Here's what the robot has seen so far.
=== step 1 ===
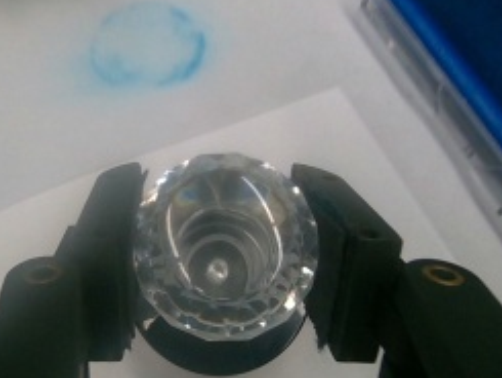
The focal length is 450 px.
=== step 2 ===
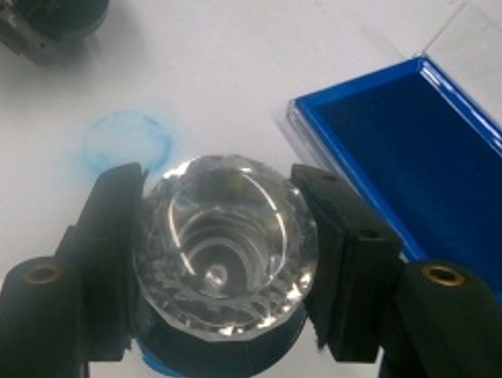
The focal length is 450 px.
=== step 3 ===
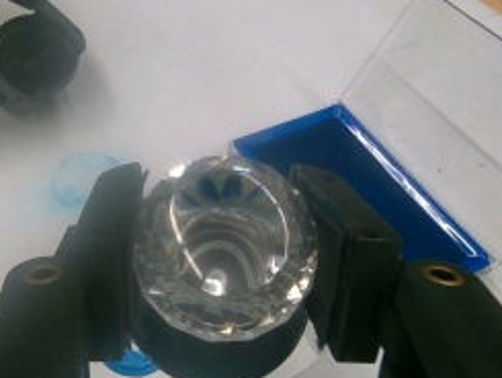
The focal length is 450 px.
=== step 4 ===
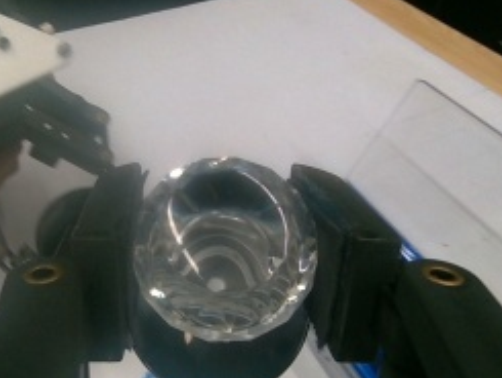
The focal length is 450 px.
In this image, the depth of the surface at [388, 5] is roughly 60.1 cm.
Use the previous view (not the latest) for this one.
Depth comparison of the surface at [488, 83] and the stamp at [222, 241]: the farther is the surface at [488, 83].
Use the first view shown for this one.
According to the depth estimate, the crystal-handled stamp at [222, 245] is 8.8 cm from the camera.
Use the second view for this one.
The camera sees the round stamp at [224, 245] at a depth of 8.7 cm.
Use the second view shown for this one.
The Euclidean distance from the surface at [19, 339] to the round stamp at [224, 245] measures 4.2 cm.
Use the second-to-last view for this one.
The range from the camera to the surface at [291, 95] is 33.7 cm.
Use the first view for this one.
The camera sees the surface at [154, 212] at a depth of 8.5 cm.
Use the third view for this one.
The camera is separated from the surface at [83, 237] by 7.4 cm.
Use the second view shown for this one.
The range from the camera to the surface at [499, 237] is 21.4 cm.
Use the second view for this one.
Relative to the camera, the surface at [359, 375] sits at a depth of 18.9 cm.
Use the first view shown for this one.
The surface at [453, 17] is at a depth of 17.5 cm.
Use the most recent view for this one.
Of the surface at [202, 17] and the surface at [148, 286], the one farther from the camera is the surface at [202, 17].
